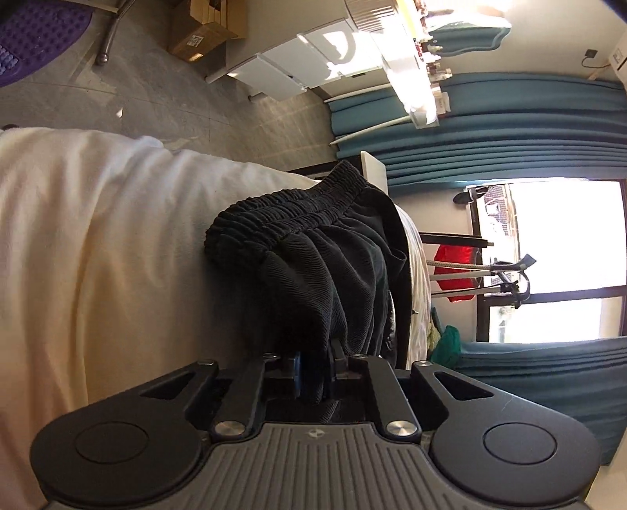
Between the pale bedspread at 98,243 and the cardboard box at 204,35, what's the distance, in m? ~1.077 m
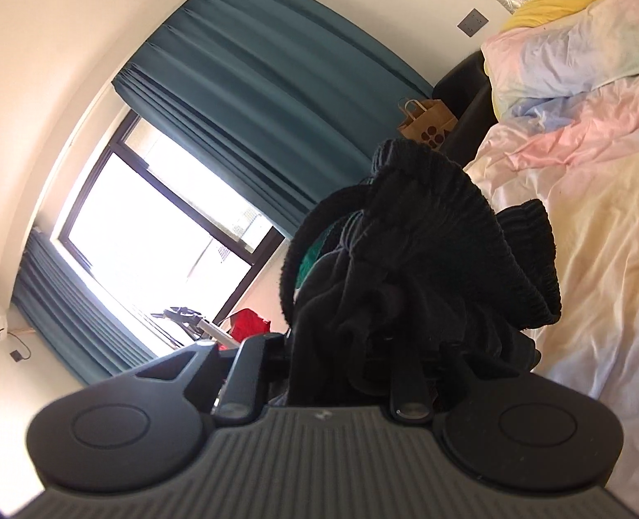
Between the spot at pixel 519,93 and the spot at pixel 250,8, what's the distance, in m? ~1.818 m
